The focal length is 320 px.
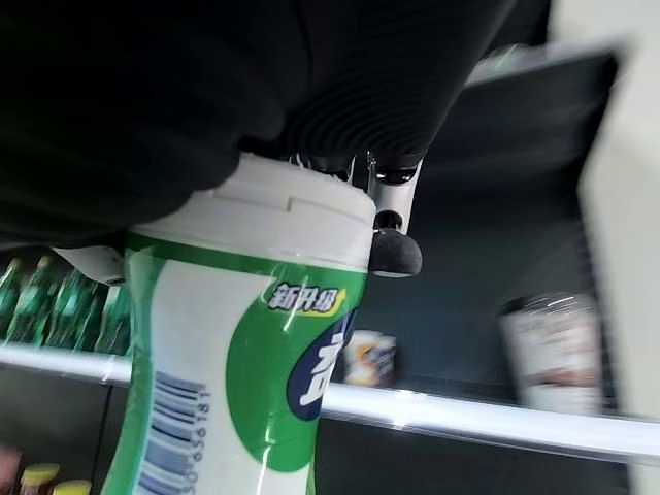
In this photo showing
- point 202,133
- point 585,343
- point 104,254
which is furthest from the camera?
point 585,343

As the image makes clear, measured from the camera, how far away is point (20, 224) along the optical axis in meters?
0.056

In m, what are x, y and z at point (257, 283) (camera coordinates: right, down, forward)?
(-0.012, 0.004, 0.067)

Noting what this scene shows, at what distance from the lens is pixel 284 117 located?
0.212 feet

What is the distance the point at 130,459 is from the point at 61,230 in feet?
0.165

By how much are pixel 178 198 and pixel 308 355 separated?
4.4 cm

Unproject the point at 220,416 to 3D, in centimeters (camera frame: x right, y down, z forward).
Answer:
(-2.0, 3.2, 6.9)

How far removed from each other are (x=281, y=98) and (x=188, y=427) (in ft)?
0.224

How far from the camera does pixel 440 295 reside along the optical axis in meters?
0.620

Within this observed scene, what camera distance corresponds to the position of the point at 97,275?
0.294 ft

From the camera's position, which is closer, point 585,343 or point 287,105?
point 287,105

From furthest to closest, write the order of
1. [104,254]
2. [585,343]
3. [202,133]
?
[585,343] → [104,254] → [202,133]

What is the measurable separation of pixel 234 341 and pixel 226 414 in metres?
0.015

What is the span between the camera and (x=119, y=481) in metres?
0.074

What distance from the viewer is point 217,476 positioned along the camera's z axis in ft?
0.221

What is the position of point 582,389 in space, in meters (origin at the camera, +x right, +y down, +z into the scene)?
(0.279, 0.131, 0.340)

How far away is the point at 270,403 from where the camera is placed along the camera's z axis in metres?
0.072

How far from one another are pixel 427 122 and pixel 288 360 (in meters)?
0.061

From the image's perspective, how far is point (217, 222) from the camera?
67 mm

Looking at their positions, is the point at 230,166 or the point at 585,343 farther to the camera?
the point at 585,343

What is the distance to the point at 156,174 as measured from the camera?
0.177 feet

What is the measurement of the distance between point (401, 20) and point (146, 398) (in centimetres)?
8.6
